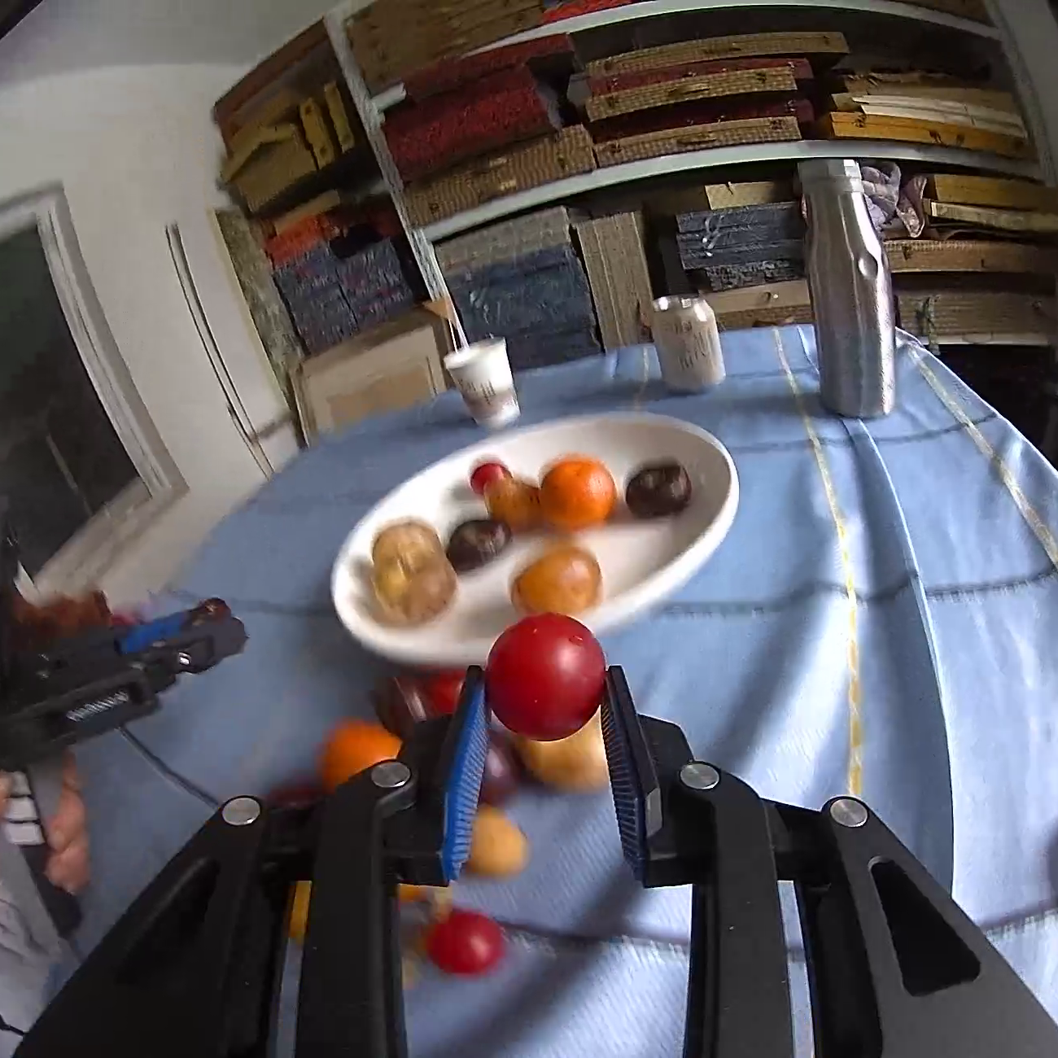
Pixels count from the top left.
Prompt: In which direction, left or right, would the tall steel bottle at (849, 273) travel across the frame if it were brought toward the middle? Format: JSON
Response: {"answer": "left"}

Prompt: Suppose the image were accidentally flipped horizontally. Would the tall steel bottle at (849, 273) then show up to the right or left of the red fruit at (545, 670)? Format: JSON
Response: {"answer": "left"}

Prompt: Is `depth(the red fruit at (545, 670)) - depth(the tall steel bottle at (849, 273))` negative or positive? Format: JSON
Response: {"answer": "negative"}

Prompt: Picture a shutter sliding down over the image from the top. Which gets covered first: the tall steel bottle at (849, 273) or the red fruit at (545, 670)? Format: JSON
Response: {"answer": "the tall steel bottle"}

